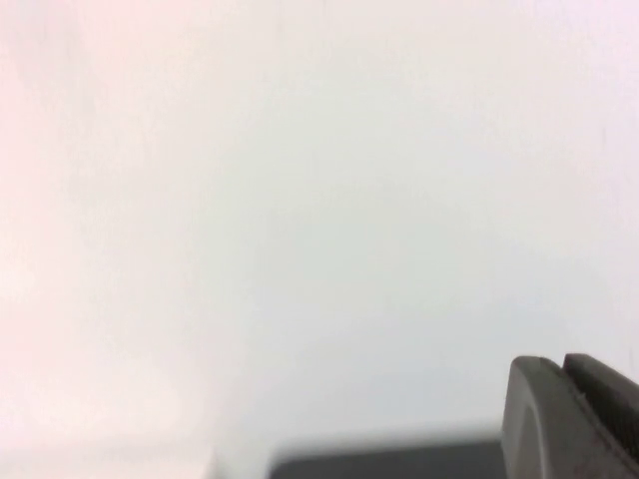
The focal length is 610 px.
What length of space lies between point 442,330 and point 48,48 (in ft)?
1.598

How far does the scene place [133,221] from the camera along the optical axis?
62.3 cm

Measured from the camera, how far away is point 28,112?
59.1cm

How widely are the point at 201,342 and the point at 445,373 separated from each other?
0.272 m

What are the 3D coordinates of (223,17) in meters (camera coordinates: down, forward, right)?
(-0.212, 0.570, -0.092)

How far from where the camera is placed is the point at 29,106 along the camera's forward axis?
1.933ft

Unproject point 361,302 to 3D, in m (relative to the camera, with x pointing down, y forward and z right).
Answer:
(0.063, 0.659, 0.043)

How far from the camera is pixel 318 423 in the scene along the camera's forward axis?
0.687m

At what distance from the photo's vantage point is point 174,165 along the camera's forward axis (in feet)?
1.995

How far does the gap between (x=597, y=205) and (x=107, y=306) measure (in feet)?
1.715

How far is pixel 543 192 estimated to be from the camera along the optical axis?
0.626 m

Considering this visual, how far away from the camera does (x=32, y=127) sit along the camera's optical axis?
0.595m

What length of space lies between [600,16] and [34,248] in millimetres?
604

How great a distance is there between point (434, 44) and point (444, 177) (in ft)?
0.425

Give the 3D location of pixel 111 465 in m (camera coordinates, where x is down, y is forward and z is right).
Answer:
(0.247, 0.686, -0.236)

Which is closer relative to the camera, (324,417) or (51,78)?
(51,78)

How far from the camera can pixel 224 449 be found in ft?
2.263

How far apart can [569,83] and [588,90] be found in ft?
0.067

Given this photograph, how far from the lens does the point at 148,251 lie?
24.92 inches
